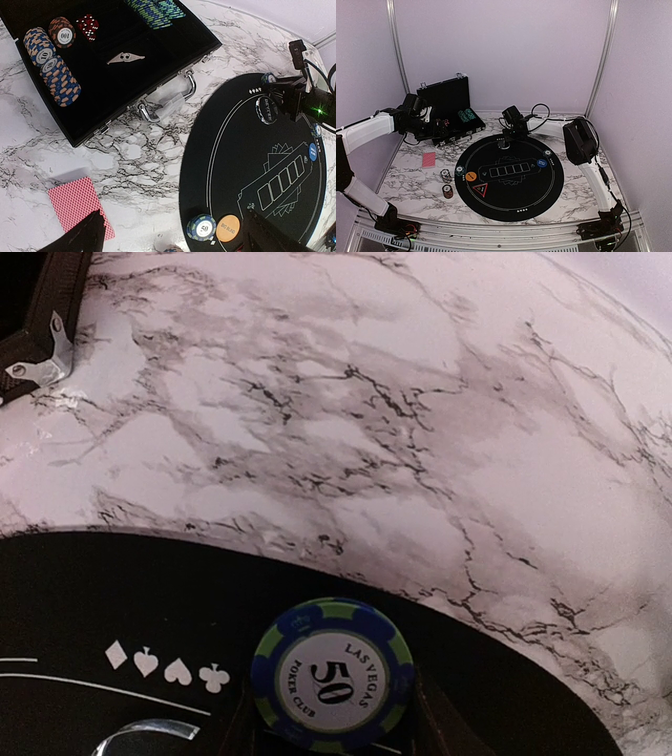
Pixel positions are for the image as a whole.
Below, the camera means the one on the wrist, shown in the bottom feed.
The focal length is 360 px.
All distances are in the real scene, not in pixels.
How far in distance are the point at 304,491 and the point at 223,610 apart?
0.044m

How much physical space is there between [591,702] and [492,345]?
150 millimetres

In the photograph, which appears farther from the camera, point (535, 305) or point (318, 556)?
point (535, 305)

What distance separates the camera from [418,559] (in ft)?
0.358

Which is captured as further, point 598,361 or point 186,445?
point 598,361

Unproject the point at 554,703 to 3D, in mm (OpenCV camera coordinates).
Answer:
(80, 72, 97)

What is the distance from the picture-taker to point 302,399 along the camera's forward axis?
0.390 ft

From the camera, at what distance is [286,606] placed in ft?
0.332

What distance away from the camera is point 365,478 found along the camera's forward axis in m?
0.114

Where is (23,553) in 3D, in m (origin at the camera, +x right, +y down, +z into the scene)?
(-0.110, 0.019, 0.098)

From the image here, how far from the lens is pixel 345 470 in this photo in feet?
0.375

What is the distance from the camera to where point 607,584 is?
0.111 metres

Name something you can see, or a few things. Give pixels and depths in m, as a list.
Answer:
- poker chip (330, 678): 0.080 m
- black mat (105, 588): 0.098 m

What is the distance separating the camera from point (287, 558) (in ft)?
0.350

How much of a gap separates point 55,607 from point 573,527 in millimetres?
188

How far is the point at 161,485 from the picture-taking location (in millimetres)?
109

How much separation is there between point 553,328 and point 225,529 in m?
0.171

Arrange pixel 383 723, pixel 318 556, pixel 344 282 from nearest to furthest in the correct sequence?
1. pixel 383 723
2. pixel 318 556
3. pixel 344 282
